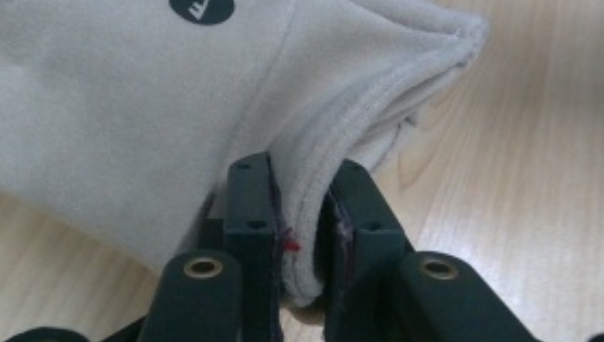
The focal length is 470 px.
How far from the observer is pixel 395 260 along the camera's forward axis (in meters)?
0.08

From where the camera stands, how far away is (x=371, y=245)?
78 millimetres

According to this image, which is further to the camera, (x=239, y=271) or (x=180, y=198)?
(x=180, y=198)

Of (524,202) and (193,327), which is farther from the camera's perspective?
(524,202)

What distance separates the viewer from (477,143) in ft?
0.69

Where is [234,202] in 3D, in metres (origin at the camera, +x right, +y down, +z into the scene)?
(-0.013, 0.006, 0.087)

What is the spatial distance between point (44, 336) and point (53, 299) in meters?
0.11

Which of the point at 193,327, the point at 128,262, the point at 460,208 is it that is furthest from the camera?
the point at 460,208

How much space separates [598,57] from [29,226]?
270 mm

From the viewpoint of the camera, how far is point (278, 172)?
0.10 m

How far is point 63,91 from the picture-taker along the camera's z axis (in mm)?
131

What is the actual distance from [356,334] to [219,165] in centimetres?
6.8

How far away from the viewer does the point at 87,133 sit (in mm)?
130

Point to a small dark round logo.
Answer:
[202,5]

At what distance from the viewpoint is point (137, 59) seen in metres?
0.14

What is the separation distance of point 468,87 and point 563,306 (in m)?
0.10

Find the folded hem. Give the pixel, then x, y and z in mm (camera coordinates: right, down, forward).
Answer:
(308, 234), at (1, 12, 89)

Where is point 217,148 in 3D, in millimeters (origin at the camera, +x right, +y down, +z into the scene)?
(-25, -7, 134)

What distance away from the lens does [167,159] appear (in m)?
0.13
